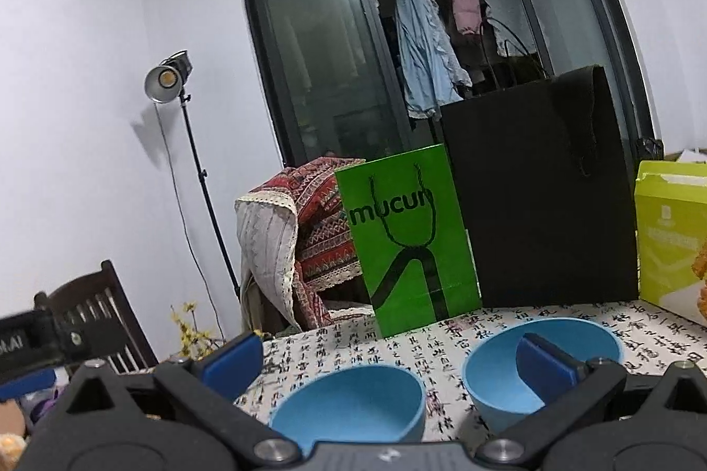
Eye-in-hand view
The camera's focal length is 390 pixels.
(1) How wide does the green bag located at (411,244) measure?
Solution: Roughly 171 mm.
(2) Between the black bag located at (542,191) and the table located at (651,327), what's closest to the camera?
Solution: The table.
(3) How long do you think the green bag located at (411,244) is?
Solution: Roughly 276 mm.
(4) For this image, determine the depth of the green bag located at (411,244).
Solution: Roughly 601 mm.
